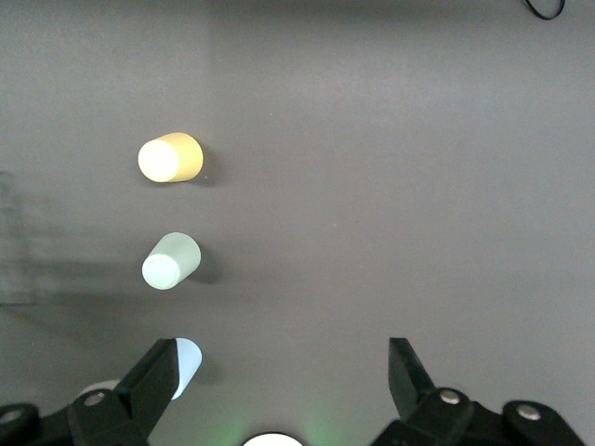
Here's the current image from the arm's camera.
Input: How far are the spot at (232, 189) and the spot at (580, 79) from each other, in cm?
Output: Roughly 56.8 cm.
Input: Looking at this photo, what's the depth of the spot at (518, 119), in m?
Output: Roughly 0.564 m.
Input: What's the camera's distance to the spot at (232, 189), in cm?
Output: Roughly 58.3 cm.
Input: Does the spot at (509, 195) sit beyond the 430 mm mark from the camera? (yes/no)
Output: Yes.
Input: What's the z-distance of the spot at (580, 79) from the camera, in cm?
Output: Roughly 55.1 cm.
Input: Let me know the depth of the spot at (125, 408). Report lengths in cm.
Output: Roughly 11.3 cm.
